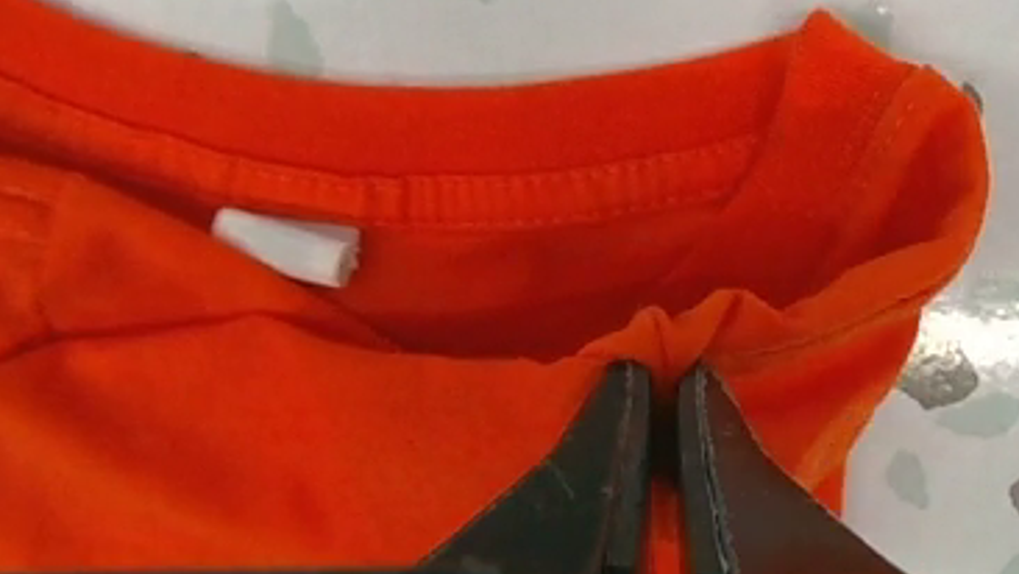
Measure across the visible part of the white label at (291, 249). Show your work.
Physical size ≈ 2.5 cm
Edges: (221, 239), (354, 259)
Size in the image = √((354 − 221)² + (259 − 239)²) = 134 px
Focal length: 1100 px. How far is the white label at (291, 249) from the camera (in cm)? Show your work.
Depth = focal length × physical size ÷ size in the image = 1100 × 2.5 ÷ 134 = 20.5 cm
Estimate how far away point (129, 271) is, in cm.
20.1
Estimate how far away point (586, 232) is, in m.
0.21
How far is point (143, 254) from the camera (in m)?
0.20
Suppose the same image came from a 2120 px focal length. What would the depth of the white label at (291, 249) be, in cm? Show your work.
Depth = focal length × physical size ÷ size in the image = 2120 × 2.5 ÷ 134 = 39.6 cm
